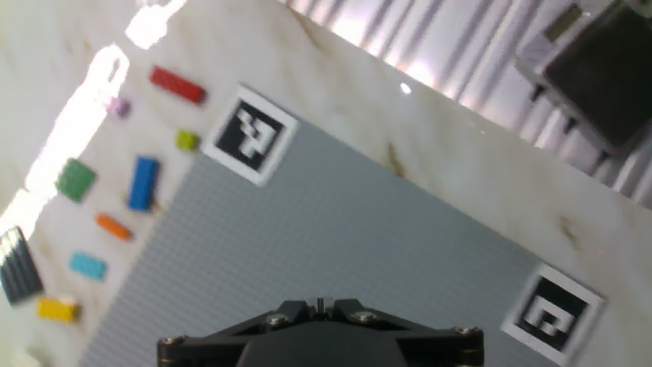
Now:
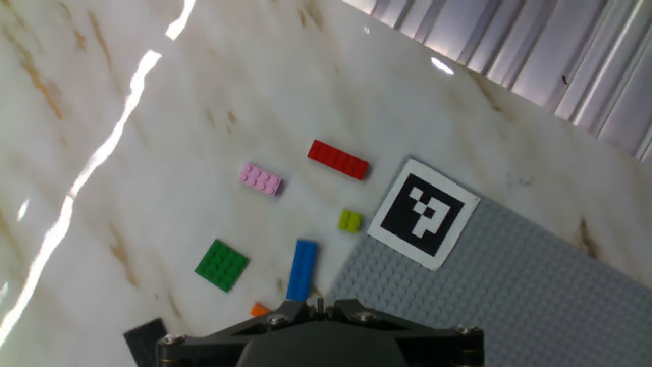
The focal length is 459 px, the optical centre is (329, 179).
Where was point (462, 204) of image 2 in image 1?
[283, 127]
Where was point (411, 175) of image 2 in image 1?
[241, 101]
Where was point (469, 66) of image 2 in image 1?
[291, 6]
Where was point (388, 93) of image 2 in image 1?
[224, 30]
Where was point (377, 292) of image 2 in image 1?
[211, 207]
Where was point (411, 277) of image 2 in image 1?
[240, 193]
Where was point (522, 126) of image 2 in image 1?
[339, 61]
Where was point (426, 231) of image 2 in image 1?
[255, 152]
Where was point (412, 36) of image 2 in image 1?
out of view
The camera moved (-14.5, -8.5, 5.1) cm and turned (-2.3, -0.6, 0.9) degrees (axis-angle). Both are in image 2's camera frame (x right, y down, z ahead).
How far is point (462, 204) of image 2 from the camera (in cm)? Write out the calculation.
Same point in image 1: (283, 127)
Lens distortion: small
Corrected for the turn = (283, 127) rotated by (2.3, 0.6, -0.9) degrees = (287, 109)
Parallax in x = 287 − 462 = -175 px
Pixels from centre = 287 − 329 = -42 px
Depth = (focal length × move right − pixels from centre × move ahead) / parallax = (459 × (-14.5) − (-42) × 5.1) / (-175) = (-6655.5 − (-214.2)) / (-175) = -6441.3 / (-175) = 36.8 cm
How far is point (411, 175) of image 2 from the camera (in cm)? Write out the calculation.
Same point in image 1: (241, 101)
Lens distortion: small
Corrected for the turn = (241, 101) rotated by (2.3, 0.6, -0.9) degrees = (244, 83)
Parallax in x = 244 − 411 = -167 px
Pixels from centre = 244 − 329 = -85 px
Depth = (focal length × move right − pixels from centre × move ahead) / parallax = (459 × (-14.5) − (-85) × 5.1) / (-167) = (-6655.5 − (-433.5)) / (-167) = -6222 / (-167) = 37.3 cm
